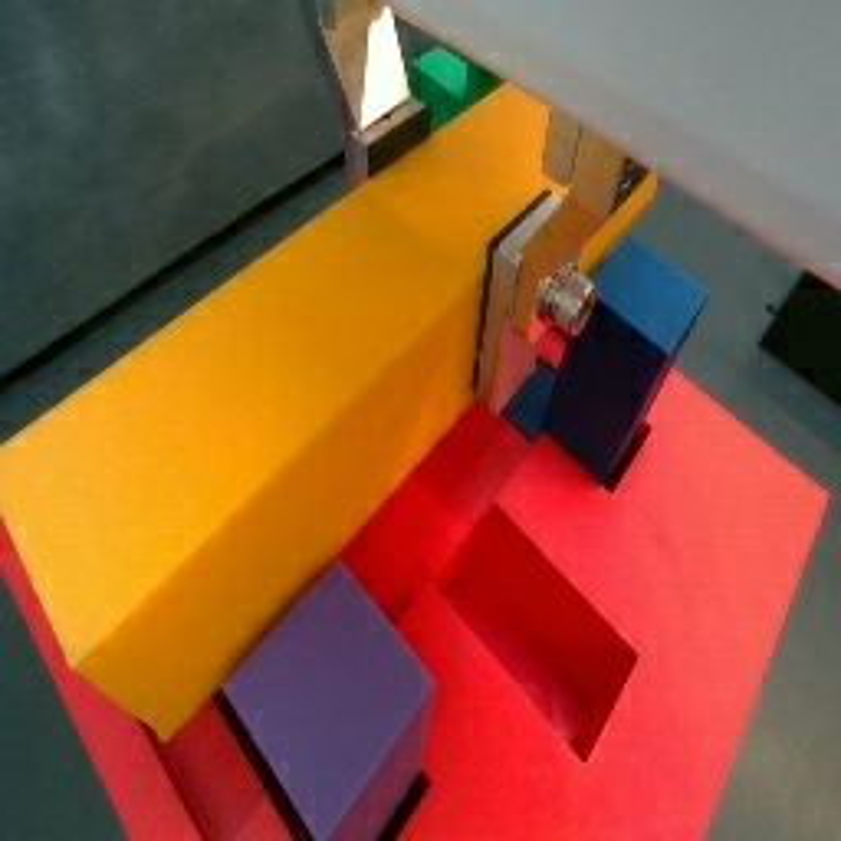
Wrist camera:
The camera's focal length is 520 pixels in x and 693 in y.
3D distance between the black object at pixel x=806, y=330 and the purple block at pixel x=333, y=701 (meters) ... 0.315
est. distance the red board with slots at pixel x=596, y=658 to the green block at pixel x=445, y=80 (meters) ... 0.291
